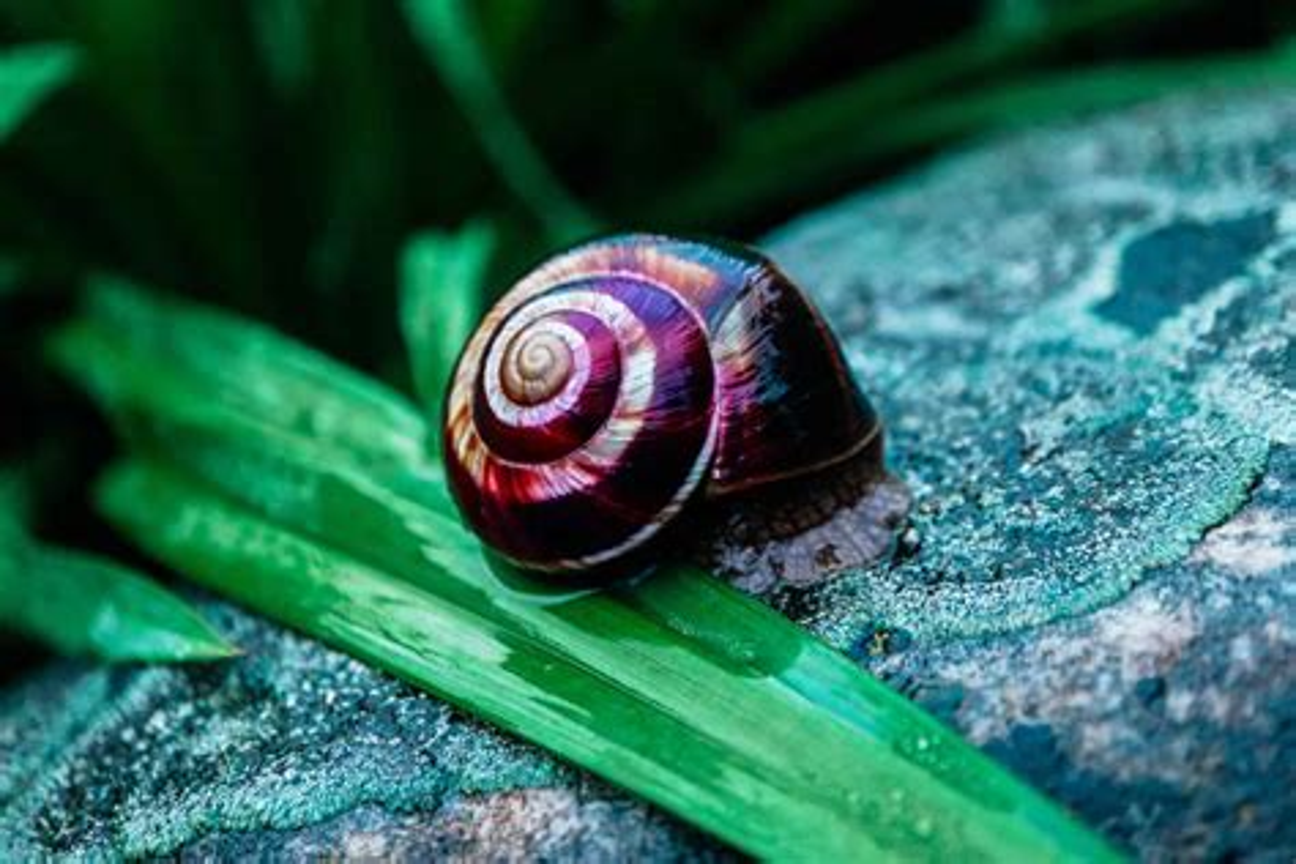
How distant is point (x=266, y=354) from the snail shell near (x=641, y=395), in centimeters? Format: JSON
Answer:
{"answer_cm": 5.6}
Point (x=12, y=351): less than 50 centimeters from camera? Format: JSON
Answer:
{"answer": true}
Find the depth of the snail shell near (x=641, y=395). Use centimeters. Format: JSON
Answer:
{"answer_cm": 17.8}
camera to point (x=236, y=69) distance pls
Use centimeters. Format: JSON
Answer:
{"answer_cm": 24.8}
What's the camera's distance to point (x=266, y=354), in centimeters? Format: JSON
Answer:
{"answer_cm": 22.1}
